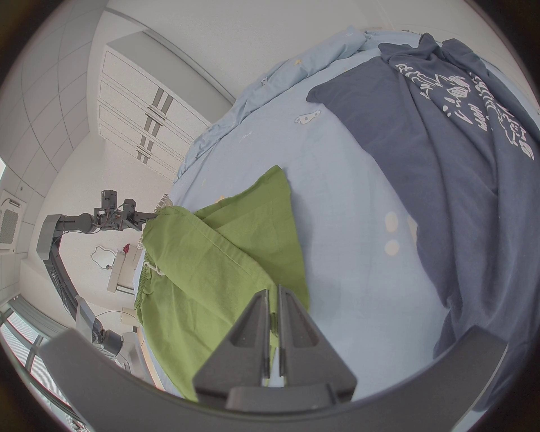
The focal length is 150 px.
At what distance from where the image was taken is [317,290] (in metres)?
0.101

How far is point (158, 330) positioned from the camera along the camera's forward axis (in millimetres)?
202

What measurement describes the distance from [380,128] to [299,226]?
0.453 ft

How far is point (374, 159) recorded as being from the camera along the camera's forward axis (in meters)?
0.115

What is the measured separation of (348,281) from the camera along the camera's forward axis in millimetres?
90

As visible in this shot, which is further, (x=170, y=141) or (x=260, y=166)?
(x=170, y=141)

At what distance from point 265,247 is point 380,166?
13.1cm

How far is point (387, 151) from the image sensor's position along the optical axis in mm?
102

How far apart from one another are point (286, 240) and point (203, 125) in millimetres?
1547

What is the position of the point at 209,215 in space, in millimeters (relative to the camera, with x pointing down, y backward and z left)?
(-1, -241, 103)

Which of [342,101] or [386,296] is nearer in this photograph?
[386,296]

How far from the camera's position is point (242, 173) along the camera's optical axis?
282 mm

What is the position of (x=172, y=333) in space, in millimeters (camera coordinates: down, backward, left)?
(196, -173, 162)

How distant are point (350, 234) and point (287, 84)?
1.903 ft

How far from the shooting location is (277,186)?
0.596 ft

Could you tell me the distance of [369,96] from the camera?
0.475 feet

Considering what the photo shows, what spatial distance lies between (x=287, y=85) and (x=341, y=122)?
1.403 ft

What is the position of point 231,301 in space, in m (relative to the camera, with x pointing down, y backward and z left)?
(0.083, -0.127, 0.037)

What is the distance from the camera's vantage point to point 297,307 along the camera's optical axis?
7.0 centimetres

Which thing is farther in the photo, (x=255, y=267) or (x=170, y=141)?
(x=170, y=141)

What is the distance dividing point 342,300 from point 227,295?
105mm

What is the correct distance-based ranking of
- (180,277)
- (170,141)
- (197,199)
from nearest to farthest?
(180,277)
(197,199)
(170,141)

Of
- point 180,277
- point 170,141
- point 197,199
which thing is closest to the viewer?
point 180,277
